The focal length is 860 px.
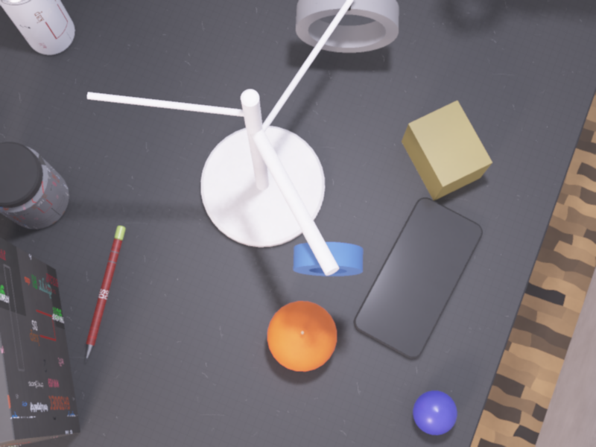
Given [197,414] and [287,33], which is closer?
[197,414]

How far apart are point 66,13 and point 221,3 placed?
16.9 centimetres

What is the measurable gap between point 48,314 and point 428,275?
1.257 feet

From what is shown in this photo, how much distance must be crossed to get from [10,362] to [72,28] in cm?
41.1

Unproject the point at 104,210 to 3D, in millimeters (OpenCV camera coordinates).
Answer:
(-205, -14, 916)

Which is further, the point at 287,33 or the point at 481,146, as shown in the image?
the point at 287,33

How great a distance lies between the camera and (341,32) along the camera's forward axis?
2.896ft

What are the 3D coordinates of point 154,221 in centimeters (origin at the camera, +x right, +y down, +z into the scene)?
(-15.2, -0.2, 91.4)

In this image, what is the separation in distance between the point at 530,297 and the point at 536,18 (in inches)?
32.37

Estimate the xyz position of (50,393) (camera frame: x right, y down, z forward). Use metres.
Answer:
(-0.226, 0.155, 0.787)

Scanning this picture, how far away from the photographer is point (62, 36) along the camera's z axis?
0.924 metres

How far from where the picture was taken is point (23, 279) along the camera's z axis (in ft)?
2.546

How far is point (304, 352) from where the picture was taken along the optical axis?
826mm

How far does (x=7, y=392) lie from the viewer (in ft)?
2.201

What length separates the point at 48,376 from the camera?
2.596 ft

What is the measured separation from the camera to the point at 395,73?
3.115ft

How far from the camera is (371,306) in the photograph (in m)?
0.887

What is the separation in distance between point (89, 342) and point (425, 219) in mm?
370

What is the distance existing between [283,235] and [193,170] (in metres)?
0.123

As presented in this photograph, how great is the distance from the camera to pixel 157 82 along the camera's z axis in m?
0.947
